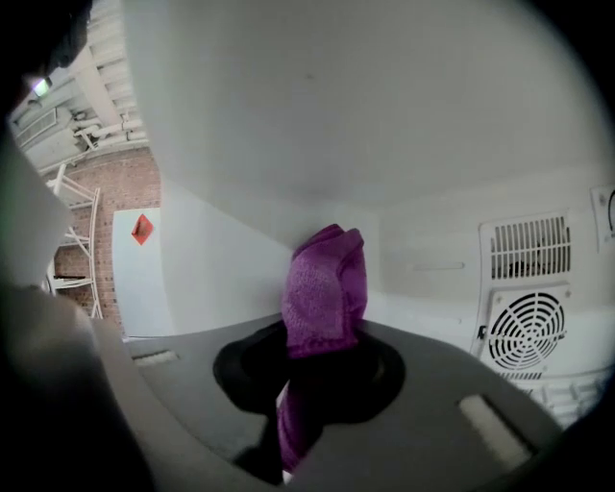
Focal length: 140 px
- between the surface at [389, 316] and the surface at [184, 193] which is further from camera
- The surface at [389, 316].
- how far apart the surface at [389, 316] and the surface at [296, 233]
- 14.6 centimeters.
- i need the depth for the surface at [392, 221]
- 14.6 centimeters.
